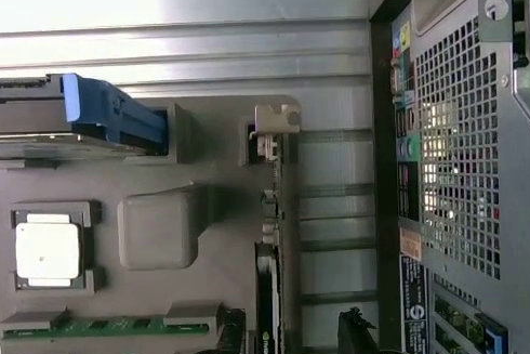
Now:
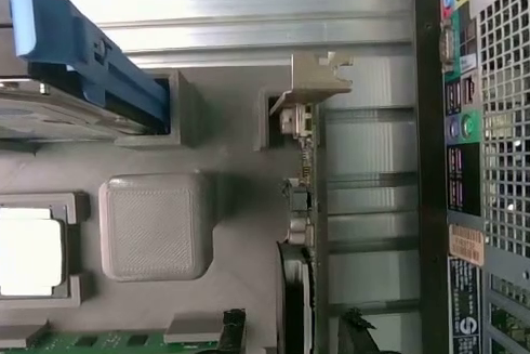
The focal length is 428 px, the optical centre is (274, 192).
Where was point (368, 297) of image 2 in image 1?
[336, 288]
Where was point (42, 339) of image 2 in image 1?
[63, 322]
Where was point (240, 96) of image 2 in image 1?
[227, 121]
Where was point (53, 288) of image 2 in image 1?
[71, 280]
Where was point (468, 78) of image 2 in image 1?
[410, 109]
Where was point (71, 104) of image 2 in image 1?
[96, 143]
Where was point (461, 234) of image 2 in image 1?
[407, 236]
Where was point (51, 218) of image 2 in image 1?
[70, 222]
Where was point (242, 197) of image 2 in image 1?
[229, 205]
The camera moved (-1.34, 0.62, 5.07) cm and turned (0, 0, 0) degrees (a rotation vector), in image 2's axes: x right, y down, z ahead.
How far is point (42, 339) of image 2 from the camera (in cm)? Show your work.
Match in image 1: (63, 322)
Lens distortion: small
With the camera's turn undone = (63, 322) rotated by (0, 0, 0) degrees = (63, 322)
Shift in x = 63 - 42 = 21 px
Pixels from centre = 63 - 274 = -211 px
Depth = (focal length * move right - pixels from centre * move ahead) / shift = (428 * (-1.34) - (-211) * 5.07) / 21 = (-573.52 - (-1069.77)) / 21 = 496.25 / 21 = 23.6 cm
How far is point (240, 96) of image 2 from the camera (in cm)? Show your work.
Match in image 1: (227, 121)
Lens distortion: small
With the camera's turn undone = (227, 121) rotated by (0, 0, 0) degrees = (227, 121)
Shift in y = 121 - 96 = 25 px
Pixels from centre = 121 - 192 = -71 px
Depth = (focal length * move down - pixels from centre * move ahead) / shift = (428 * 0.62 - (-71) * 5.07) / 25 = (265.36 - (-359.97)) / 25 = 625.33 / 25 = 25.0 cm
